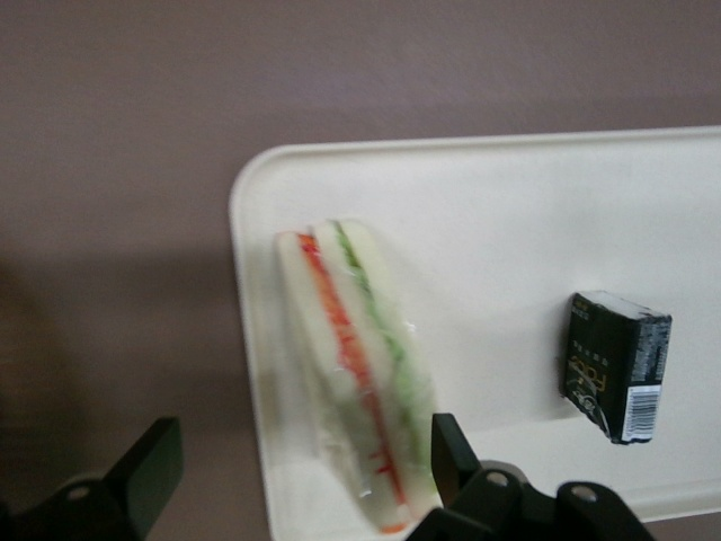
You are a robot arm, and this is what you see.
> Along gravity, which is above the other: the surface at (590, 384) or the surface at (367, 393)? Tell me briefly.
The surface at (367, 393) is higher.
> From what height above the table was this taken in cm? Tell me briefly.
It's 24.9 cm up.
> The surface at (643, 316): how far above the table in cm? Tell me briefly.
It's 5.5 cm up.
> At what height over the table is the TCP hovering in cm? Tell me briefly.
The drop is 10.1 cm.
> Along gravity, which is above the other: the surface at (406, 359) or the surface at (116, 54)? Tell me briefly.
It's the surface at (406, 359).
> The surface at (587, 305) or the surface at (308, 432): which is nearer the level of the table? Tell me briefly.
It's the surface at (308, 432).
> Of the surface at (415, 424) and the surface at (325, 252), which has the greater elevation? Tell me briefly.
It's the surface at (415, 424).
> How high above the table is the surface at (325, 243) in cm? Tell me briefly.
It's 2.1 cm up.
